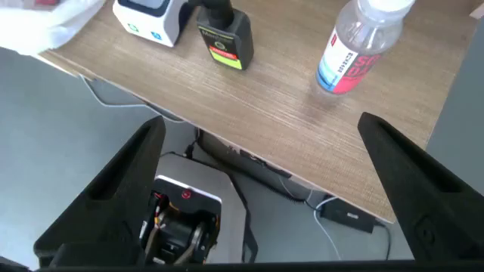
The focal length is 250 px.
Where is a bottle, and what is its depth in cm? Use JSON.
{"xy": [367, 31], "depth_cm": 21.4}
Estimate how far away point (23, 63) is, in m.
1.342
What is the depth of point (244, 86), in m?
0.411
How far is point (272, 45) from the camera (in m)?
0.421
